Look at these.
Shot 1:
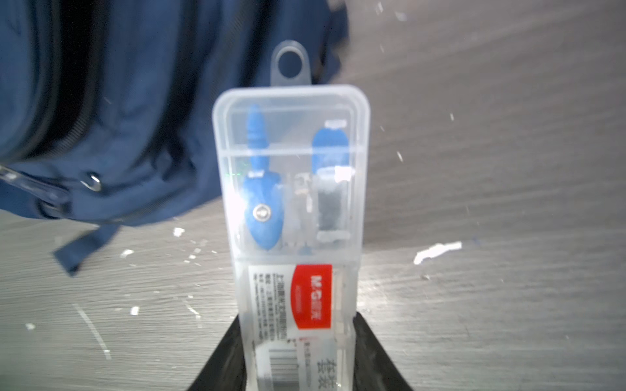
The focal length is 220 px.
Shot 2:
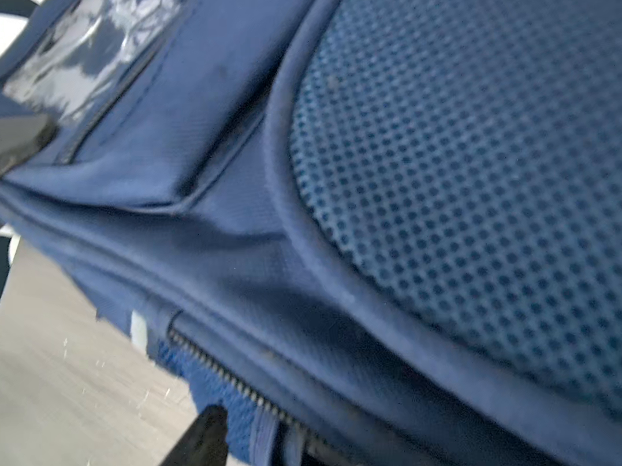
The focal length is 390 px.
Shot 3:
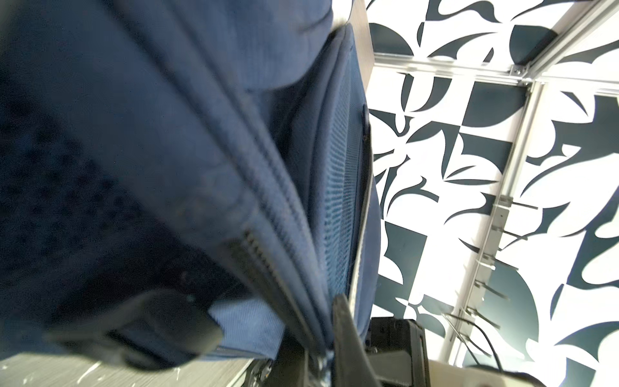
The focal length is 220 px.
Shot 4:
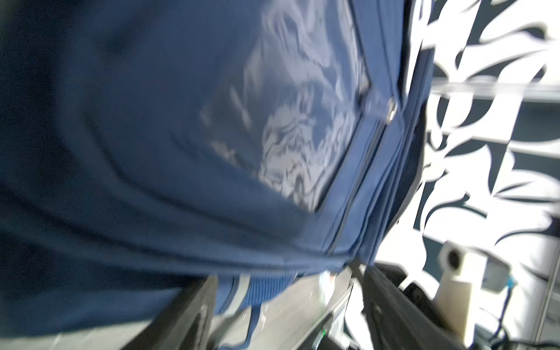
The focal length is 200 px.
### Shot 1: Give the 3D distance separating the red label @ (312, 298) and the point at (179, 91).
Just about 15.1 cm.

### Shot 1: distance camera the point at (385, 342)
That's 17.1 cm.

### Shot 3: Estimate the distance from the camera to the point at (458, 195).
Close to 65.2 cm.

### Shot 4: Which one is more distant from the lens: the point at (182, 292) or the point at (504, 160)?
Probably the point at (504, 160).

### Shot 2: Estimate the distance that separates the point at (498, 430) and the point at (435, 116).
Somewhere around 4.9 cm.

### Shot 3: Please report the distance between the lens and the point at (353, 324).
7.5 cm or so.

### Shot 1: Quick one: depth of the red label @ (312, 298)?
7.1 cm from the camera.

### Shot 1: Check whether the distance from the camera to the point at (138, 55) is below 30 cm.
yes

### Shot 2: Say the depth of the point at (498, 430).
Around 6.1 cm.

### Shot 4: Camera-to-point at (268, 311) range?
Approximately 26.2 cm.

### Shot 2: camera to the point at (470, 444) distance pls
6.2 cm from the camera.

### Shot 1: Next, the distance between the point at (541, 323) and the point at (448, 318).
Straight line: 5.4 cm.

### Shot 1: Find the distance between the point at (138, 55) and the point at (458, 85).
Close to 21.1 cm.

